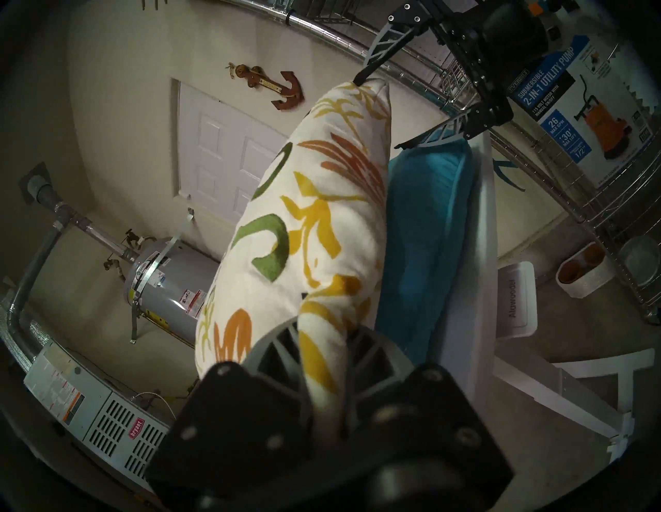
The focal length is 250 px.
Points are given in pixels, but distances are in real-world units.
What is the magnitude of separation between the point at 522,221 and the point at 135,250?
8.559ft

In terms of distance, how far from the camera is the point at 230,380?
0.235 ft

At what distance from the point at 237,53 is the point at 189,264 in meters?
1.409

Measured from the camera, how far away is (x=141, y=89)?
1139 millimetres

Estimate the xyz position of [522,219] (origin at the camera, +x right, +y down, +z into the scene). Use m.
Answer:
(0.809, -0.145, 0.959)

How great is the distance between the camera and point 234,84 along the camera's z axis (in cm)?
100.0

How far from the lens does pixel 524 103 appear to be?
14.94 inches

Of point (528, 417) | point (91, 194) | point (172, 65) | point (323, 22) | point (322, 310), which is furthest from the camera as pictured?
point (91, 194)

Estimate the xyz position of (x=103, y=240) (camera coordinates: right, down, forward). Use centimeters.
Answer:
(-175.4, -11.0, 170.0)

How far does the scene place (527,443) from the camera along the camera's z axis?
71.0 cm

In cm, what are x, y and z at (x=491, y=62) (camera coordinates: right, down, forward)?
(13.9, -16.5, 17.8)

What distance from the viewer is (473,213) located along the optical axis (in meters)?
0.255

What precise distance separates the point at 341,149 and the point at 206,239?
2.013 metres

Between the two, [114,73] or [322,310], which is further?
[114,73]

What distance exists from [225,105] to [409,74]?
1033mm

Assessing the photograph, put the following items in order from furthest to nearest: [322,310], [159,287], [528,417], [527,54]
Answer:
[159,287], [528,417], [527,54], [322,310]

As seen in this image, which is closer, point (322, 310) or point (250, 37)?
point (322, 310)

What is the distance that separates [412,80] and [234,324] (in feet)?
1.546

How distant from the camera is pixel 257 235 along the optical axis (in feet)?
0.477

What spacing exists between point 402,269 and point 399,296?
0.071 feet

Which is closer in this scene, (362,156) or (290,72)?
(362,156)

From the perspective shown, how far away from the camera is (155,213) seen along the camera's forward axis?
1.912m

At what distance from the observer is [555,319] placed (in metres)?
0.906
